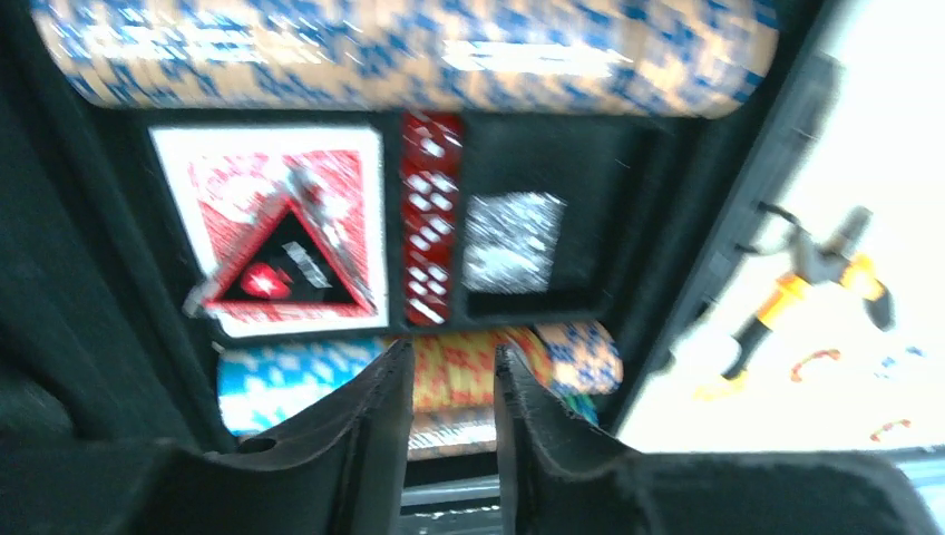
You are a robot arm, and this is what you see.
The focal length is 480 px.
> Set the gripper width for the red-backed card deck at x=283, y=233: how wide is it, in inches?
2.6
> At what distance from the camera does the black case at x=661, y=181 appear, in inches?
7.2
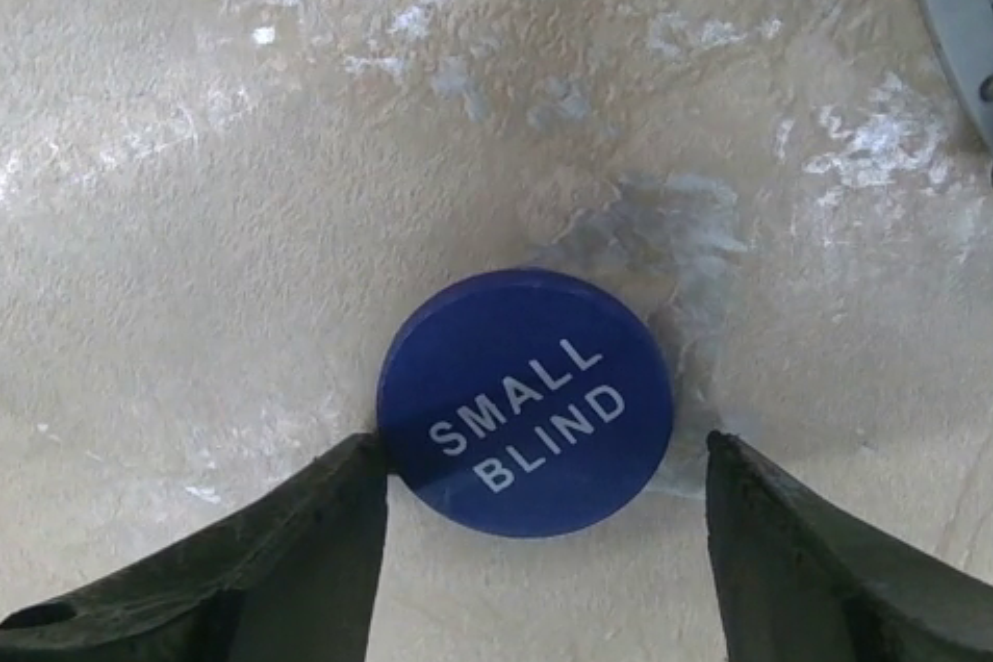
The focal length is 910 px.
> Set the gripper width for the blue SMALL BLIND button at x=525, y=413: how wide is it, in inches?
1.8
> At what distance from the camera does the blue SMALL BLIND button at x=525, y=413 appear, in inches?
5.4
